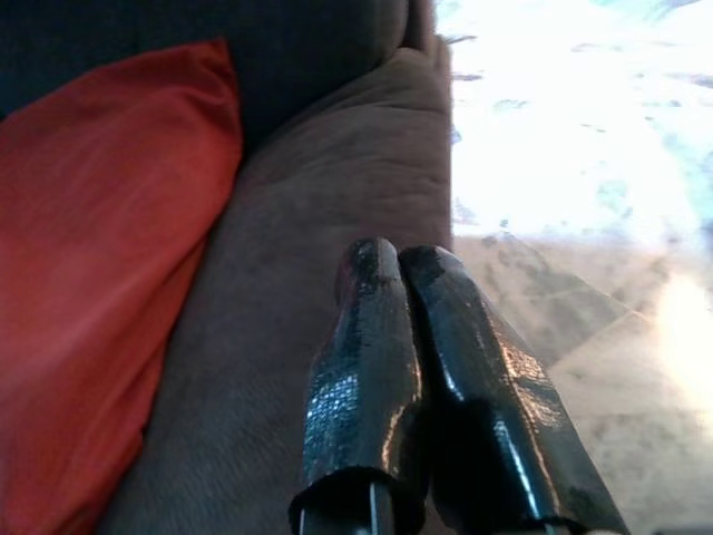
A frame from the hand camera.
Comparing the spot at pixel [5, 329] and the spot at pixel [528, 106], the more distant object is the spot at pixel [528, 106].
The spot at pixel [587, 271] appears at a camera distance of 0.905 m.
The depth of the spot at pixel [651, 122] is 1.158 m.
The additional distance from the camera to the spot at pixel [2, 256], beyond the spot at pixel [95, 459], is 0.134 m.
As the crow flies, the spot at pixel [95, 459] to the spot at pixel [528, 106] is 1.368 m.
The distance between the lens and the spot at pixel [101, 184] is 0.428 m.
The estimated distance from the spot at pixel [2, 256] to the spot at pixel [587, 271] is 0.936 m.
